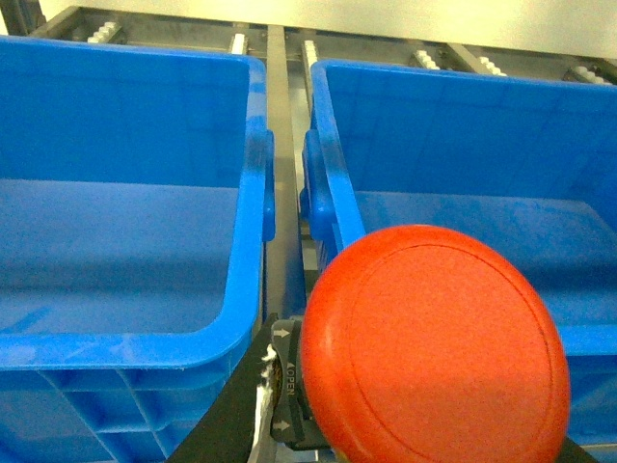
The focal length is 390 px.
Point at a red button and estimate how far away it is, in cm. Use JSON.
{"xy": [434, 348], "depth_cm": 5.6}
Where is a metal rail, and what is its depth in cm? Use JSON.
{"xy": [284, 193], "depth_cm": 45.8}
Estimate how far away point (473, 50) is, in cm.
100.4
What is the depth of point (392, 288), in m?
0.067
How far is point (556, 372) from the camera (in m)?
0.062
